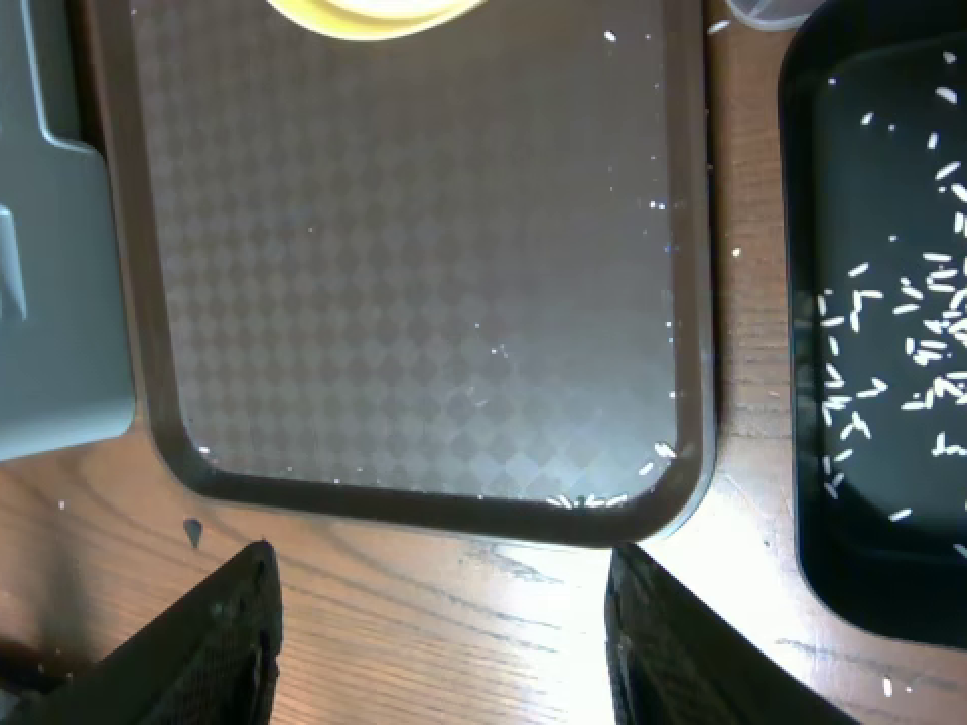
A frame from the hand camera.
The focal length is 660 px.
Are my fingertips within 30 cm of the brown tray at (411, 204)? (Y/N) Y
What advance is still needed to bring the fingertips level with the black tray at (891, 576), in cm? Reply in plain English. Still 9.7 cm.
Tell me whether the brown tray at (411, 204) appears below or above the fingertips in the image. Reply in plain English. In the image, the brown tray at (411, 204) is above the fingertips.
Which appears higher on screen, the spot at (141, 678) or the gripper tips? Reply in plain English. In the image, the gripper tips appear higher than the spot at (141, 678).
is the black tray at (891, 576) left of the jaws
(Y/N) N
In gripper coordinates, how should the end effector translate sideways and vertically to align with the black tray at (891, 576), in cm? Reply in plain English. Shift 15.3 cm right and 8.6 cm down.
